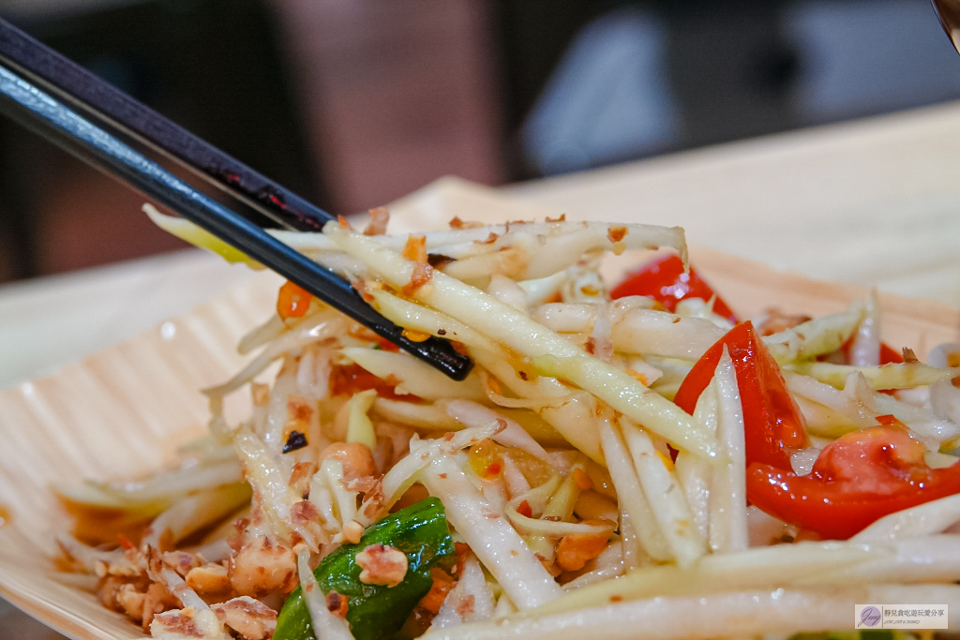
What's farther from the viewpoint: point (92, 457) or the red tomato wedge at (755, 397)?
Answer:
point (92, 457)
What distance separates the crushed peanut at (263, 568) from the camera, in cm?
Answer:
15.8
At what distance from the camera does point (34, 115) appear, in cm?
Answer:
16.3
How far off is the white shredded radish at (532, 342) from whoever took this picture, in cm?
Answer:
15.3
What is the direct line distance between the white shredded radish at (532, 342) and the crushed peanut at (263, 568), in cm?
Answer:
5.8
